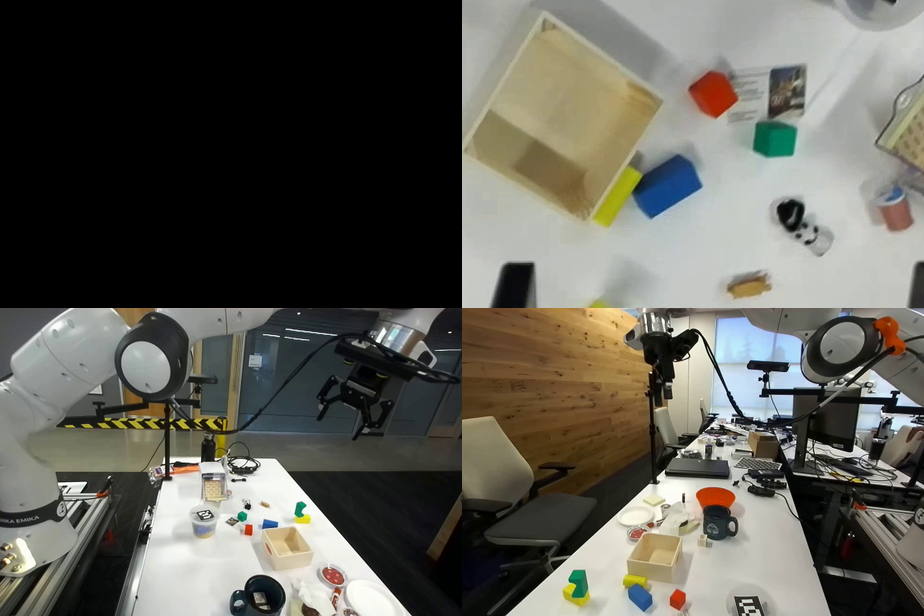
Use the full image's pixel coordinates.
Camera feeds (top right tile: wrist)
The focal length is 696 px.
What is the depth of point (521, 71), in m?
0.603
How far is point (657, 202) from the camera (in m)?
0.655
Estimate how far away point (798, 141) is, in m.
0.711
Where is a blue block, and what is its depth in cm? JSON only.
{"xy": [667, 186], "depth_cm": 65.1}
